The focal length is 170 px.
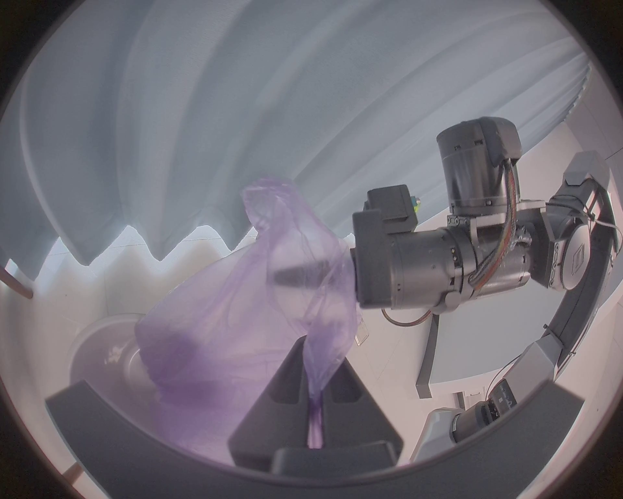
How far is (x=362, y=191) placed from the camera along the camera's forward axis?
46.7 cm
